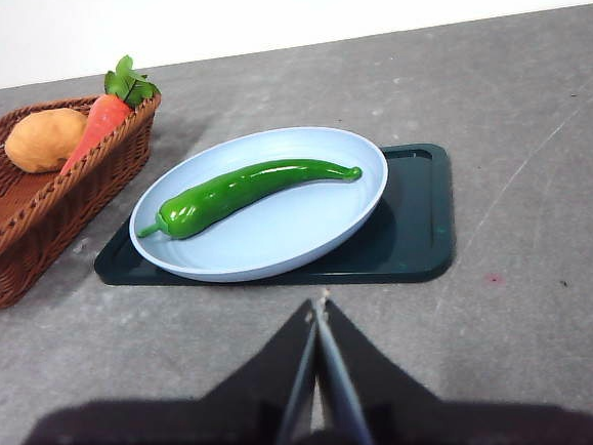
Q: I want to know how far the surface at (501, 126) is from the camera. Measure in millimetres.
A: 405 mm
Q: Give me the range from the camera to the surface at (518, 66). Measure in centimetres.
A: 49.4 cm
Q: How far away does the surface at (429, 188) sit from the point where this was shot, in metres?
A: 0.353 m
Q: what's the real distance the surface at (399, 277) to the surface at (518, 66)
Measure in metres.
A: 0.342 m
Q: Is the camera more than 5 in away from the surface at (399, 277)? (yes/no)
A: Yes
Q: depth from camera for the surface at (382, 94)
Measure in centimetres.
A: 51.6 cm
